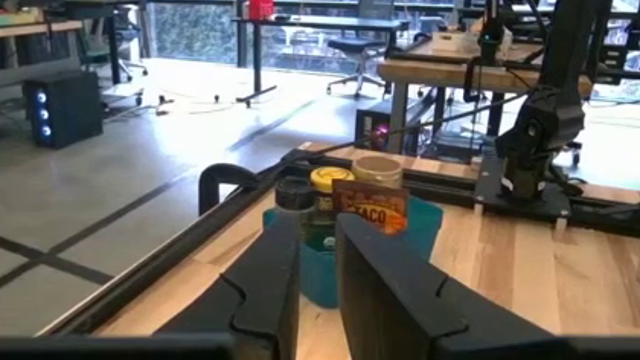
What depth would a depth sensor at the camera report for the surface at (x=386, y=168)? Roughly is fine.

approximately 0.6 m

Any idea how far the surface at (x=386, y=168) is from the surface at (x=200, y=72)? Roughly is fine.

approximately 5.2 m

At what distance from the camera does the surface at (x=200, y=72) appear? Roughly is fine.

approximately 5.5 m

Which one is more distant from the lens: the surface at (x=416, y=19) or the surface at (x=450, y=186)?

the surface at (x=416, y=19)

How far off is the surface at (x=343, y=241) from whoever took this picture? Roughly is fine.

approximately 0.1 m

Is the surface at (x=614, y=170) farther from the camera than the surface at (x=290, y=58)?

no

